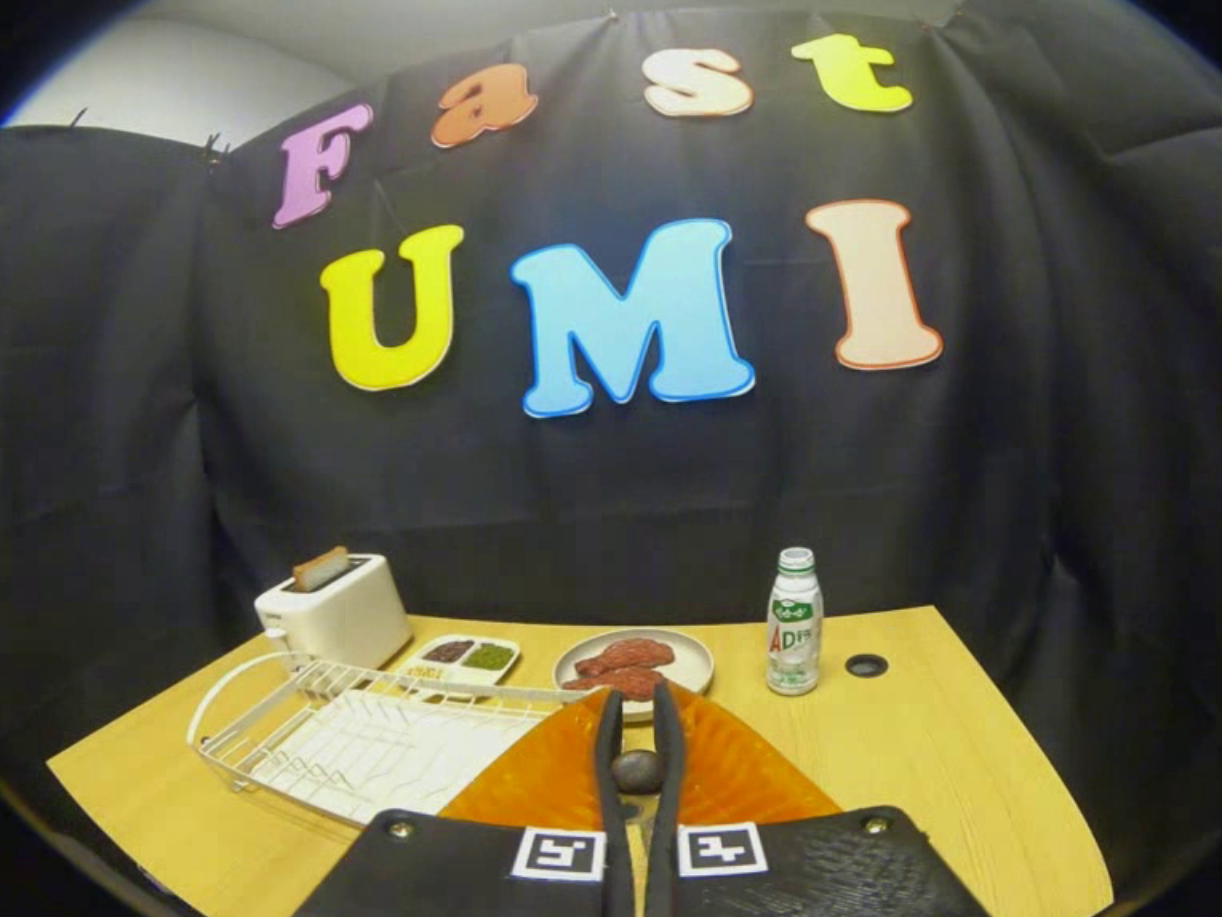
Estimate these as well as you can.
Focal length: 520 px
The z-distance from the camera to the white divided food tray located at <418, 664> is 64.7 cm.
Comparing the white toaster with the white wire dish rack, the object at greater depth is the white toaster.
